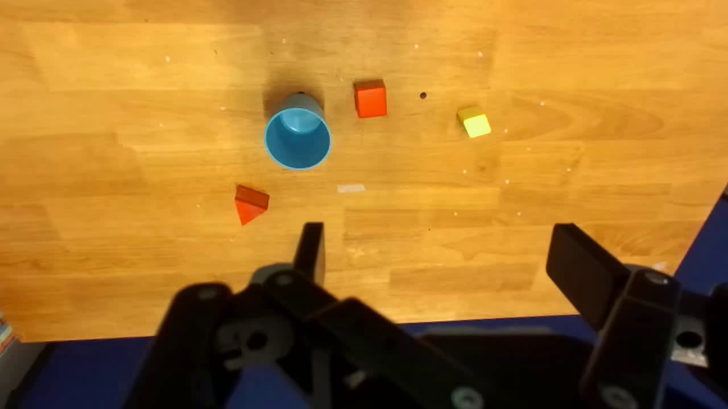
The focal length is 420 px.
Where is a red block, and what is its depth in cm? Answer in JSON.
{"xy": [370, 97], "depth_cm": 53.2}
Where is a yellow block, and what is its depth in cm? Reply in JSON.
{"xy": [471, 115], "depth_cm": 57.4}
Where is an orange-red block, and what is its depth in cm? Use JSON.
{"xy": [251, 199], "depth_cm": 61.7}
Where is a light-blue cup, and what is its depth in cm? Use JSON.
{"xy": [297, 129], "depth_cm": 57.2}
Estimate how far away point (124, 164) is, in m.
0.590
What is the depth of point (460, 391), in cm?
6.8
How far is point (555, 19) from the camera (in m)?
0.526
